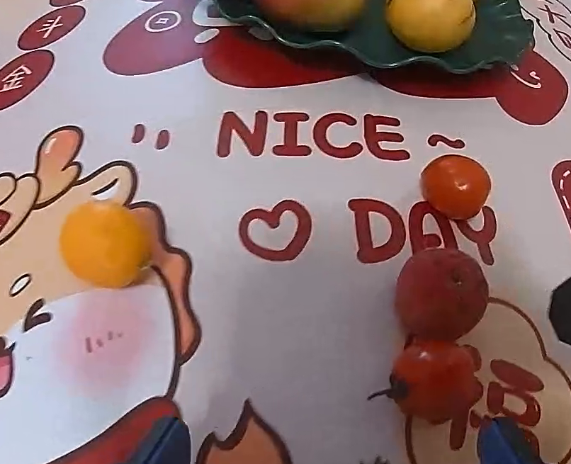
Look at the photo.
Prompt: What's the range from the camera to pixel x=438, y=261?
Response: 0.142 m from the camera.

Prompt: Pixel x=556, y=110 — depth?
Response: It's roughly 0.244 m from the lens.

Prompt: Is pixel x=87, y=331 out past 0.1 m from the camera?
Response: Yep

